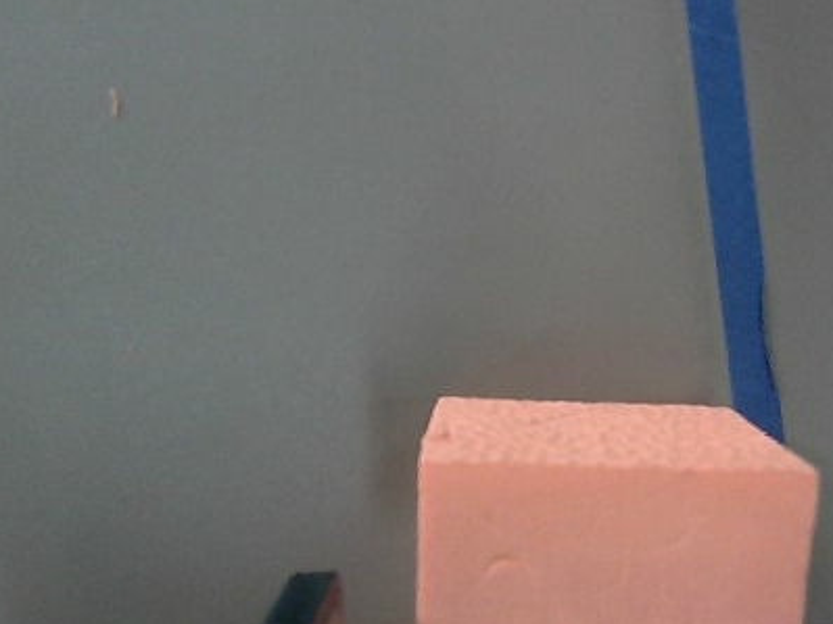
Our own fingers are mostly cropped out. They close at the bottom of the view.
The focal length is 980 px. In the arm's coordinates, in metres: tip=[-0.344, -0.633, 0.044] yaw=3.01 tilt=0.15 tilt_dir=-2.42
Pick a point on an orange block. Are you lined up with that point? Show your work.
Orange block: pixel (614, 554)
Going straight down, the gripper lands at: (634, 601)
Offset right in the picture ≈ -0.005 m
Offset up in the picture ≈ 0.012 m
Picture right, in the arm's axes = (cos(yaw), sin(yaw)) = (cos(3.01), sin(3.01)) = (-0.991, 0.131)
Picture up, in the arm's axes = (-sin(yaw), cos(yaw)) = (-0.131, -0.991)
Move = offset right * picture right + offset up * picture up = -0.005 * (-0.991, 0.131) + 0.012 * (-0.131, -0.991) = (0.003, -0.013) m
Goal = tip + move = (-0.344, -0.633) + (0.003, -0.013) = (-0.341, -0.646) m
Length of the move = sqrt(0.003^2 + (-0.013)^2) = 0.013 m
Lined up (within 0.02 m)? 0.013 < 0.02, so yes
